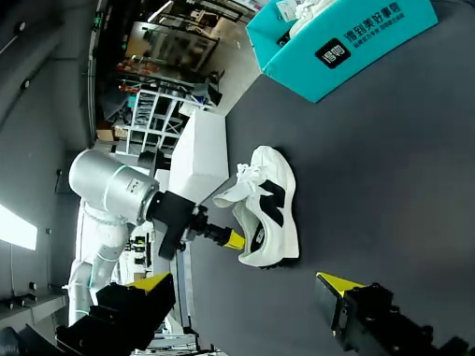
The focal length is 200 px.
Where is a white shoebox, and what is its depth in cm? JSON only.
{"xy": [198, 163], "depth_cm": 64.5}
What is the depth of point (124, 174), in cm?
30.5
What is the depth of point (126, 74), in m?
2.246
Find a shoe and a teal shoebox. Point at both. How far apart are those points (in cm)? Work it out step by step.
Shoe: at (263, 192), depth ≈ 40.7 cm
Teal shoebox: at (325, 61), depth ≈ 27.3 cm
Gap across the image ≈ 26.8 cm
Depth gap = 40.7 - 27.3 = 13.4 cm
Total distance = √(gap across the image² + depth gap²) = √(26.8² + 13.4²) = 30.0 cm
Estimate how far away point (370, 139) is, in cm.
27.9
